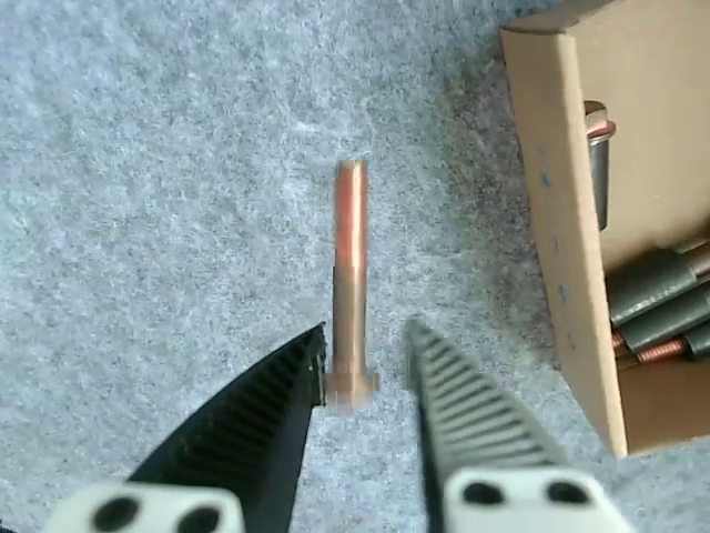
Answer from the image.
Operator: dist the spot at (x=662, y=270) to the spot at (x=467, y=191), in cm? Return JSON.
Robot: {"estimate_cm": 7.9}
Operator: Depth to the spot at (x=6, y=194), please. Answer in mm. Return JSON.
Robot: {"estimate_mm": 189}
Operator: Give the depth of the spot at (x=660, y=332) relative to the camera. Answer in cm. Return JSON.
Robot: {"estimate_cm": 19.8}
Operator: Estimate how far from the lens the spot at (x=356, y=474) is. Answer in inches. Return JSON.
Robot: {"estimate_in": 9.9}
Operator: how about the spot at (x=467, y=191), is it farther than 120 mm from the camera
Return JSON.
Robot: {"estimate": true}
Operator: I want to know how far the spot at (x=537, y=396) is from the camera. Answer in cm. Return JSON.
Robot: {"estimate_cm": 23.1}
